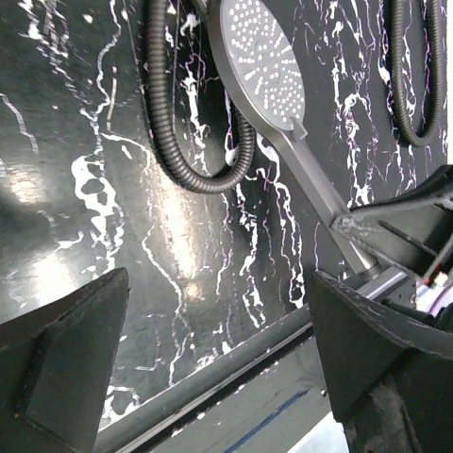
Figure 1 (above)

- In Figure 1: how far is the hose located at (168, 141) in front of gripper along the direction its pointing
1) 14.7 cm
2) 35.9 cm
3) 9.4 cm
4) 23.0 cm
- 1)
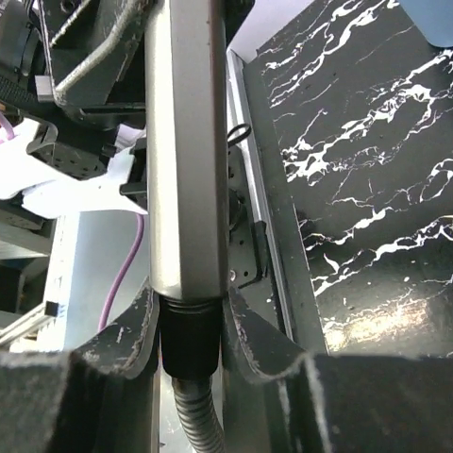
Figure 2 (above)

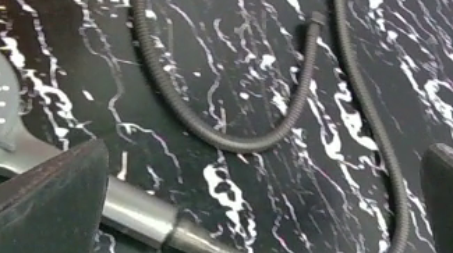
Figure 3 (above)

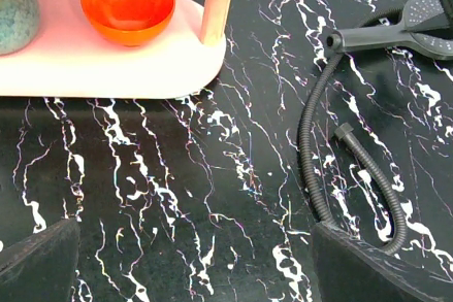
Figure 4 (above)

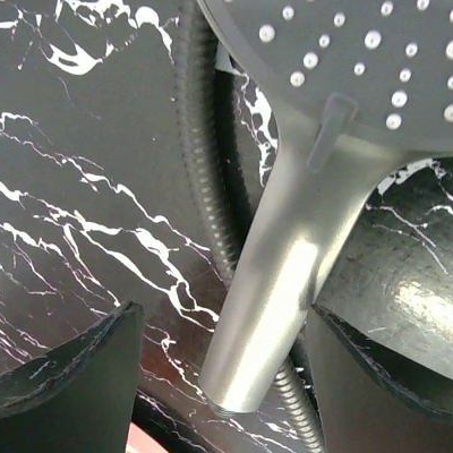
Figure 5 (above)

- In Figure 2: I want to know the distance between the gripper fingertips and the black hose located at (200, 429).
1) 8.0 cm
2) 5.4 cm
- 2)
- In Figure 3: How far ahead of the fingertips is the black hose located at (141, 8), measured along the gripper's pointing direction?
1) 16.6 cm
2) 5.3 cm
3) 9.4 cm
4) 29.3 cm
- 4)
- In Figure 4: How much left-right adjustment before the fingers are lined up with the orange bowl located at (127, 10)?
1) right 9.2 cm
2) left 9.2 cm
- 2)
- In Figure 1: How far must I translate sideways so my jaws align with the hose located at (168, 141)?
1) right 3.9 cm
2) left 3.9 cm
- 2)
